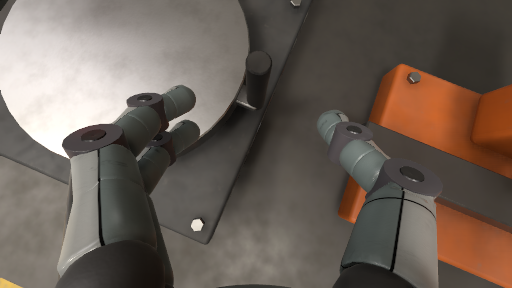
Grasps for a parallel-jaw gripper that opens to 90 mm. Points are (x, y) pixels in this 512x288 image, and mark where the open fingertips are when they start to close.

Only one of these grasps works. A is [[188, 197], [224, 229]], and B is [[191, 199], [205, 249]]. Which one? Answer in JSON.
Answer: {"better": "B", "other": "slips"}

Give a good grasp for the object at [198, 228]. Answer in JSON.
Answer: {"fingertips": [[189, 210], [208, 237]]}

